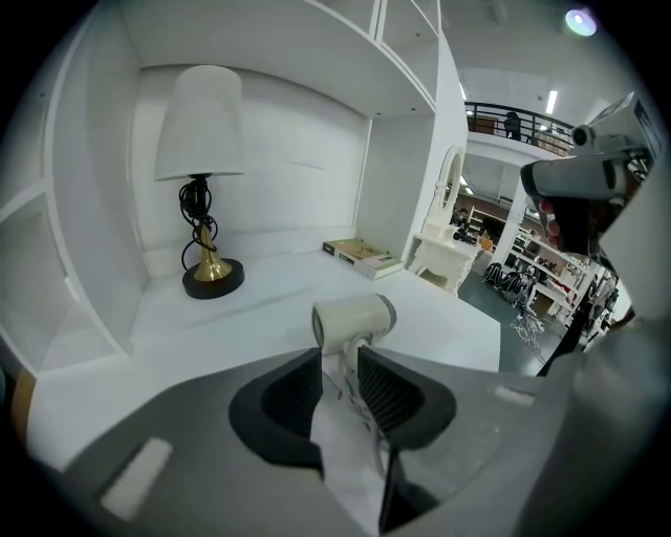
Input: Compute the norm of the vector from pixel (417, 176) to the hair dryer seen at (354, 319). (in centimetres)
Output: 45.4 cm
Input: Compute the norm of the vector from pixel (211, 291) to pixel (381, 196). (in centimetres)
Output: 55.5 cm
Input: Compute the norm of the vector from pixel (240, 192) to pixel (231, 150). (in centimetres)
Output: 18.6 cm
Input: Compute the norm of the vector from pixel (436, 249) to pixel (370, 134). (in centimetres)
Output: 86.5 cm
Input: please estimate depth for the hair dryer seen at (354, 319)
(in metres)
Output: 0.192 m
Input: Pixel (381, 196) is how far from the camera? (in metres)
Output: 0.511 m
